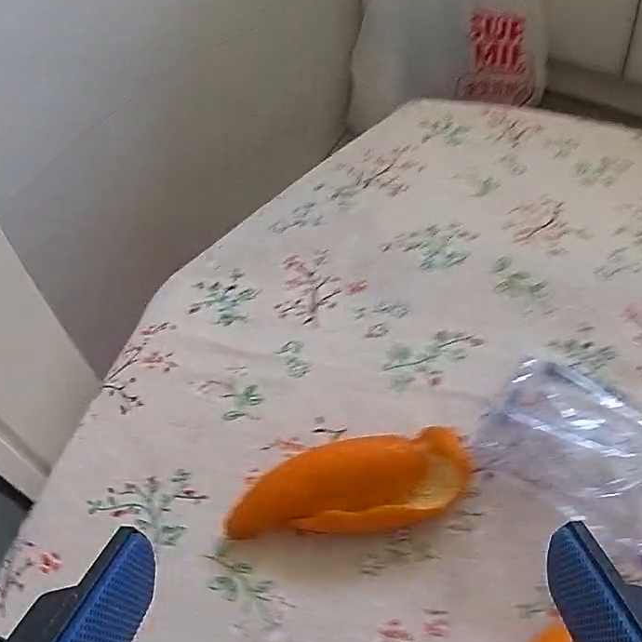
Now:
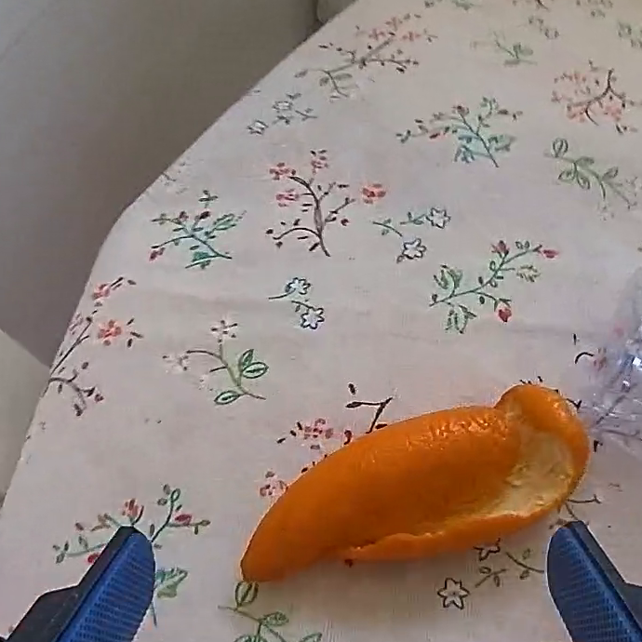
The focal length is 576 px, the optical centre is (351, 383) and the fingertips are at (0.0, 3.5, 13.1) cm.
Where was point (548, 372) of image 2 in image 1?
[460, 424]
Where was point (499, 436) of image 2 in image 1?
[410, 458]
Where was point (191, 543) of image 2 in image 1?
[191, 510]
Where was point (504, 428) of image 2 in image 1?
[415, 453]
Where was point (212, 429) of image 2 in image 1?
[218, 435]
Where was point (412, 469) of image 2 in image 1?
[349, 473]
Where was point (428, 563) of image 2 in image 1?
[355, 540]
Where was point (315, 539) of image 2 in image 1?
[278, 513]
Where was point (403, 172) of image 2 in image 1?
[380, 274]
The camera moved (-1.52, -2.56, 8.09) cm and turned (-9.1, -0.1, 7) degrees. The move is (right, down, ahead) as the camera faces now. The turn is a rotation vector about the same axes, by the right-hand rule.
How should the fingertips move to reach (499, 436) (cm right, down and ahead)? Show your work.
In image 1: (410, 458)
Lens distortion: small
Without the rotation = (410, 458) rotated by (9.1, 0.1, -7) degrees = (414, 359)
Parallax in x = 414 − 499 = -85 px
Pixels from centre = 414 − 351 = 63 px
Depth = (focal length × move right − pixels from centre × move ahead) ÷ parallax = (576 × (-1.52) − 63 × 8.09) ÷ (-85) = (-875.52 − 509.67) ÷ (-85) = -1385.19 ÷ (-85) = 16.3 cm
Right of the camera = (x − centre x) × depth ÷ focal length = (499 − 351) × 16.3 ÷ 576 = 4.2 cm
Down from the camera = (y − centre y) × depth ÷ focal length = (436 − 383) × 16.3 ÷ 576 = 1.5 cm
Offset = (right, down, depth) − fingertips = (4.2, 1.5, 16.3) − (0.0, 3.5, 13.1) = (4.2, -2.0, 3.2) cm
If I closed now, would that point be between the fingertips? no
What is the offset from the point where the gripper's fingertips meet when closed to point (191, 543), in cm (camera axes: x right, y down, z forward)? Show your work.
In image 1: (191, 510)
Lens distortion: small
Without the rotation = (191, 510) rotated by (9.1, 0.1, -7) degrees = (207, 435)
Parallax in y = 435 − 543 = -108 px
Pixels from centre = 435 − 383 = 52 px
Depth = (focal length × move down − pixels from centre × move ahead) ÷ parallax = (576 × (-2.56) − 52 × 8.09) ÷ (-108) = (-1474.56 − 420.68) ÷ (-108) = -1895.24 ÷ (-108) = 17.5 cm
Right of the camera ≈ -5.1 cm
Down from the camera ≈ 5.1 cm
Offset = (right, down, depth) − fingertips = (-5.1, 5.1, 17.5) − (0.0, 3.5, 13.1) = (-5.1, 1.6, 4.4) cm
If I closed now, would that point be between the fingertips? no
